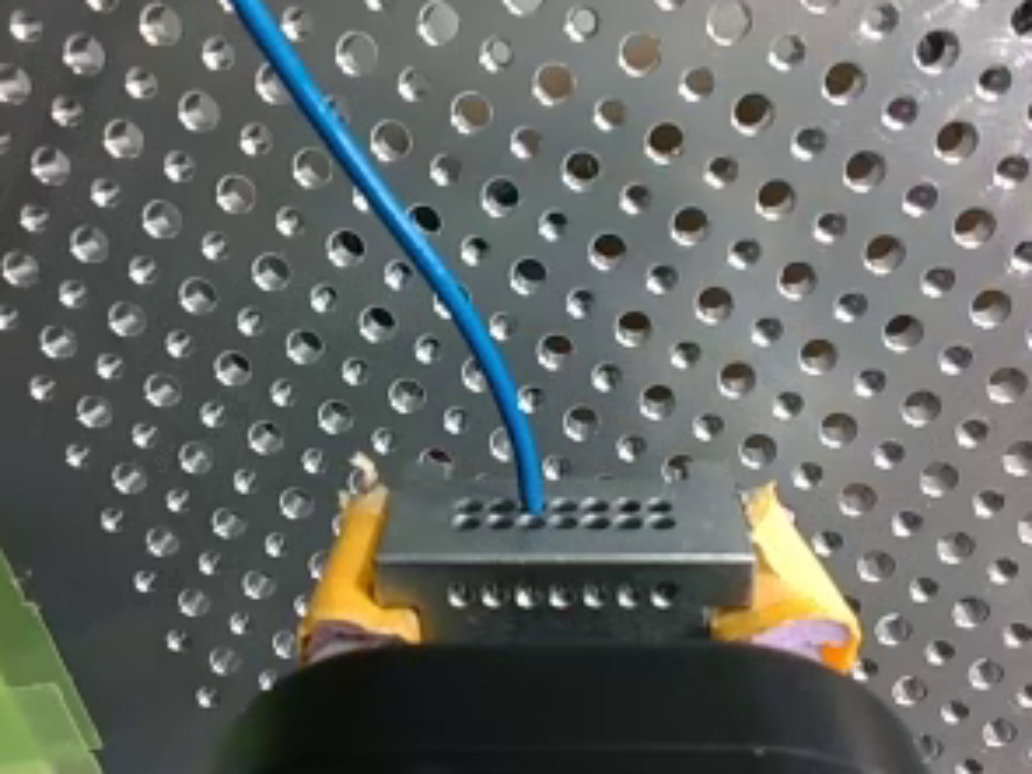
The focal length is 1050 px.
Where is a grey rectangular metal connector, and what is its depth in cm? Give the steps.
Location: (610, 569)
Edge pixels: (378, 563), (749, 553)
Span in pixels = √((749 − 378)² + (563 − 553)²) = 371 px
Real span ≈ 3.9 cm
Distance from the camera = focal length × real span ÷ span in pixels = 1050 × 3.9 ÷ 371 = 11.0 cm
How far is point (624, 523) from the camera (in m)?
0.117
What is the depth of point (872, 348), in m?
0.252
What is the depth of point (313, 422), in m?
0.271
